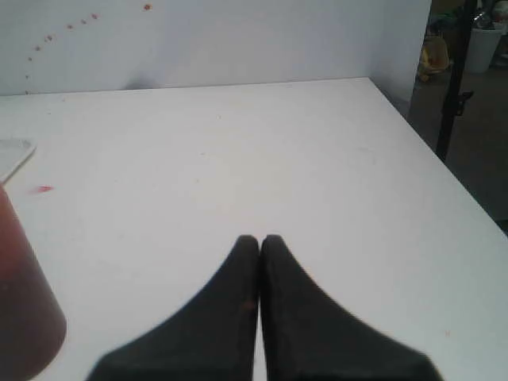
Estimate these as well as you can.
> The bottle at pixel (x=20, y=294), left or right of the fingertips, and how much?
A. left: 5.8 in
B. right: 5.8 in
A.
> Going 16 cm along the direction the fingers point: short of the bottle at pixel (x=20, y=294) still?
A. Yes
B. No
B.
